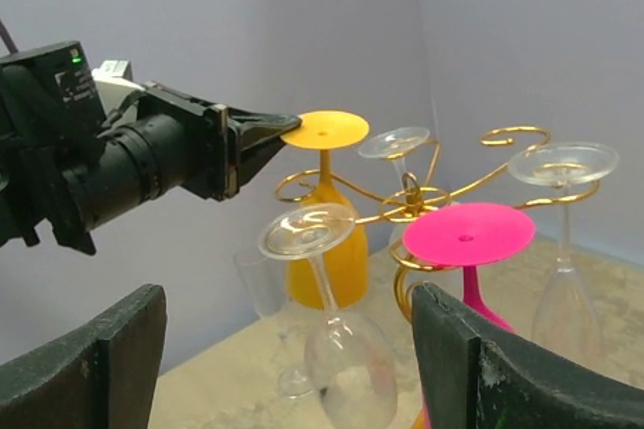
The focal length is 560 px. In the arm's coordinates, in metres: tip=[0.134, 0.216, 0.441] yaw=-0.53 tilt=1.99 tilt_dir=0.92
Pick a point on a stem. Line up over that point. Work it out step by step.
Stem: at (316, 260)
Going straight down, the gripper lands: below the picture
Offset right in the picture ≈ -0.010 m
Offset up in the picture ≈ 0.198 m
Picture right, in the arm's axes = (cos(yaw), sin(yaw)) = (cos(-0.53), sin(-0.53)) = (0.863, -0.506)
Picture up, in the arm's axes = (-sin(yaw), cos(yaw)) = (0.506, 0.863)
Move = offset right × picture right + offset up × picture up = -0.010 × (0.863, -0.506) + 0.198 × (0.506, 0.863) = (0.092, 0.176) m
Target = tip + move = (0.134, 0.216) + (0.092, 0.176) = (0.226, 0.392) m
Length of the move = √(0.092² + 0.176²) = 0.199 m
Lined up before moving (within 0.02 m)? 0.199 ≥ 0.02, so no
